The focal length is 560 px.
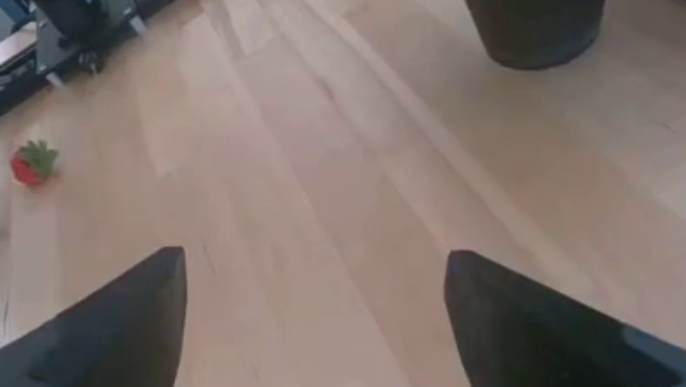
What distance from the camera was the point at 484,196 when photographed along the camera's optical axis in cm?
31.2

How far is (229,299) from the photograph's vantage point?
326 millimetres

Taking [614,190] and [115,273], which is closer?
[614,190]

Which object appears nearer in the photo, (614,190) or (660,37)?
(614,190)

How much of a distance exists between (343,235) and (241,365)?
9.2cm

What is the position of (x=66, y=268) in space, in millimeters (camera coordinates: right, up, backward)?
(-204, -55, -392)

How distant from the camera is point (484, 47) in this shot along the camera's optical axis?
0.380m

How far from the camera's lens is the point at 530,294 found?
0.090m

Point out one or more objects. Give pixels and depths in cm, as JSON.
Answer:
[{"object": "strawberry", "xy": [33, 162], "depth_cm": 45.6}]

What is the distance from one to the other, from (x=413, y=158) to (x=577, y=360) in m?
0.276

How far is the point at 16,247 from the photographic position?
42.7 cm

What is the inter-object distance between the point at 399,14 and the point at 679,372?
15.53 inches

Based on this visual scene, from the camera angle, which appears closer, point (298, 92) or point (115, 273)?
point (115, 273)

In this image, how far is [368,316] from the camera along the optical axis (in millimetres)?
292

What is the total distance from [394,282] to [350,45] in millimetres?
205

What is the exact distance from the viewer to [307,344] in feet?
0.962

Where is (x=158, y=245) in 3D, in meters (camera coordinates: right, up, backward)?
(-0.127, -0.036, -0.374)

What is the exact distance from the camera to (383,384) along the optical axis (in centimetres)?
26.9
